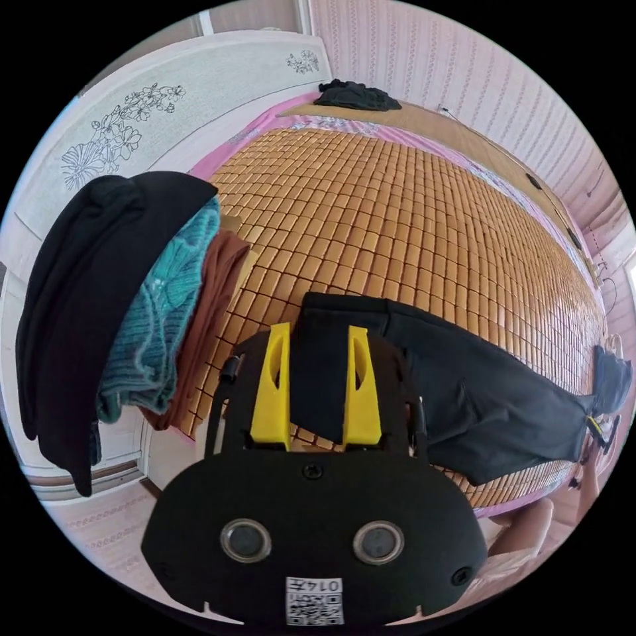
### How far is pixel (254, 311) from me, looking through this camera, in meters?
Roughly 0.258 meters.

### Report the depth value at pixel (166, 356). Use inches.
5.5 inches or so.

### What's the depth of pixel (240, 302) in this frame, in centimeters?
The camera is 26.2 centimeters from pixel (240, 302).

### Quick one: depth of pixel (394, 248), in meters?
Estimated at 0.278 meters.

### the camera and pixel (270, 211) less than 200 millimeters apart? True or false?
False.

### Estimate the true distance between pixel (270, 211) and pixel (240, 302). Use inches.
Roughly 7.5 inches.

